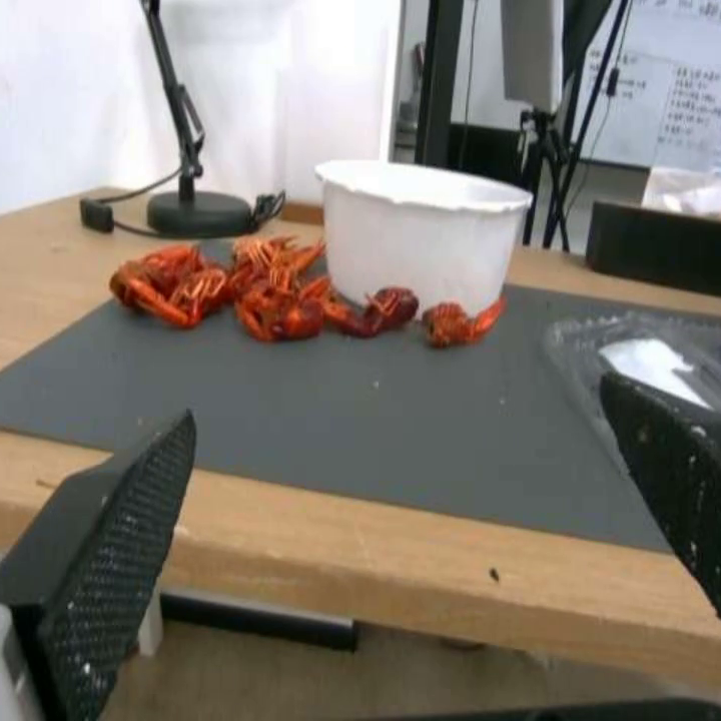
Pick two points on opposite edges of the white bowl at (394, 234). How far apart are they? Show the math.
Actual span ~ 17.7 cm
Edges: (325, 225), (511, 250)
Apparent span = sqrt((511 - 325)**2 + (250 - 225)**2) = 188 px
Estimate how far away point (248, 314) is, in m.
0.40
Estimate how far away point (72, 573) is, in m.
0.07
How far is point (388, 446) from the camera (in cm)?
29.3
